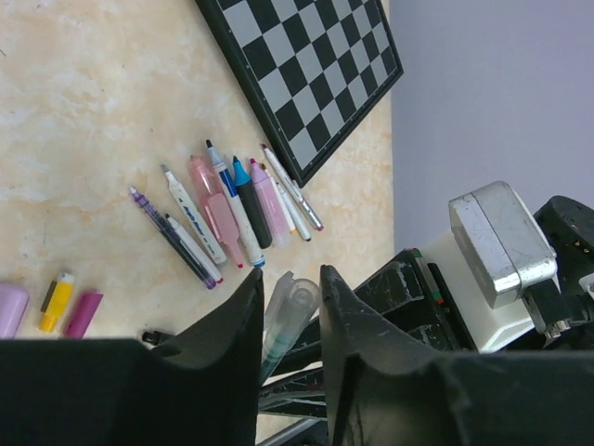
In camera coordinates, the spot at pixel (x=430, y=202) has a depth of 26 inches.
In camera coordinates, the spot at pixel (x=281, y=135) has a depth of 17 inches.
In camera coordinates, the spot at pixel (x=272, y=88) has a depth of 17 inches.
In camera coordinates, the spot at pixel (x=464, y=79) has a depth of 25 inches.
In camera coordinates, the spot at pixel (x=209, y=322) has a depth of 4 inches.
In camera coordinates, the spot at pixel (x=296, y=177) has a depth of 18 inches.
